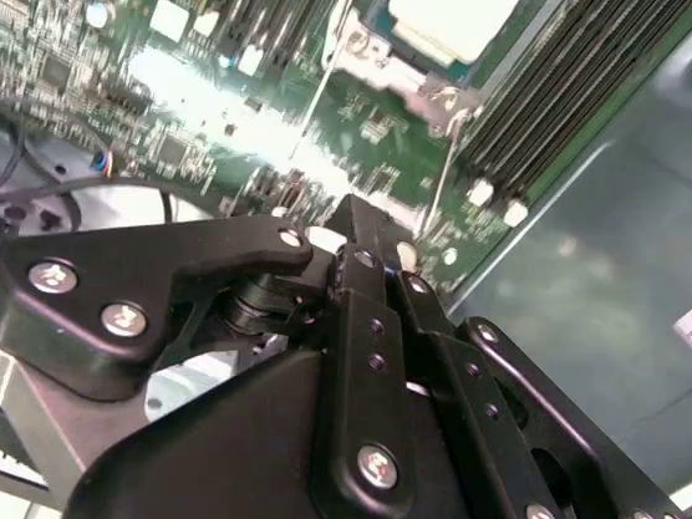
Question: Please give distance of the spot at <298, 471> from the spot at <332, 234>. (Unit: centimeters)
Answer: 8.2 centimeters.

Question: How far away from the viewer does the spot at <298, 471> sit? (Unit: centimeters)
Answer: 6.4 centimeters.

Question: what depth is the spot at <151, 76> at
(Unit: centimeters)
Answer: 21.2 centimeters.

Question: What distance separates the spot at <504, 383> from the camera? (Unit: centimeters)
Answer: 11.1 centimeters.

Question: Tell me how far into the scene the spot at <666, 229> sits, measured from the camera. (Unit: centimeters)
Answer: 17.4 centimeters.

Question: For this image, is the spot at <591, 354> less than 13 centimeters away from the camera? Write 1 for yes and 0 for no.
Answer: 0

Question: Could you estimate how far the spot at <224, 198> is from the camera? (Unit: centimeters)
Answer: 24.4 centimeters.

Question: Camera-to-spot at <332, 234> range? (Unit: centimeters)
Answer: 13.8 centimeters.

